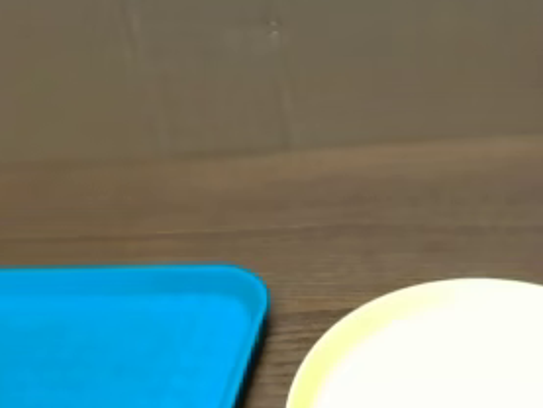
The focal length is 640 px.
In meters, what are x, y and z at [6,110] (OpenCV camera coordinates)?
(-0.306, -0.108, 0.724)

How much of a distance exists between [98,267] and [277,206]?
16.1 centimetres

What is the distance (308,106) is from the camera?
0.636 m

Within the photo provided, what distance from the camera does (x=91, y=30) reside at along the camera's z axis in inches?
25.68

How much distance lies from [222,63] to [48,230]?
234mm

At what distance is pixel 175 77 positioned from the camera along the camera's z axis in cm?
65.5

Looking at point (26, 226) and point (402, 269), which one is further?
point (26, 226)

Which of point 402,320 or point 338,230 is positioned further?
point 338,230

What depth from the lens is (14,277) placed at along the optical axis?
497mm

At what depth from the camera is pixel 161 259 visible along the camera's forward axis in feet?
1.670

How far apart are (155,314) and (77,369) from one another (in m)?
0.063

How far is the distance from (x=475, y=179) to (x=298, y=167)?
0.549ft

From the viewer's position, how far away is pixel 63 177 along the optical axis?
2.296ft

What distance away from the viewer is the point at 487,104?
0.592 metres

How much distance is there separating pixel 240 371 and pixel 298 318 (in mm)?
66

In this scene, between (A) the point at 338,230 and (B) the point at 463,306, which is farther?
(A) the point at 338,230

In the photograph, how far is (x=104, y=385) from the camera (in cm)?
38.6

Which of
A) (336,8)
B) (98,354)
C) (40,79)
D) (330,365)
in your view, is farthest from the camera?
(40,79)

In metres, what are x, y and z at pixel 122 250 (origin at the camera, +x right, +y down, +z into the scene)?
(-0.125, 0.038, 0.536)

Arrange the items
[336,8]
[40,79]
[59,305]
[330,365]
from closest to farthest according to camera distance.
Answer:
1. [330,365]
2. [59,305]
3. [336,8]
4. [40,79]

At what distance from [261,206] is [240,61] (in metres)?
0.161

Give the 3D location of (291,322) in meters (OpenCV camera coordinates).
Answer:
(0.012, 0.076, 0.414)

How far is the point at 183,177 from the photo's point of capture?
645mm
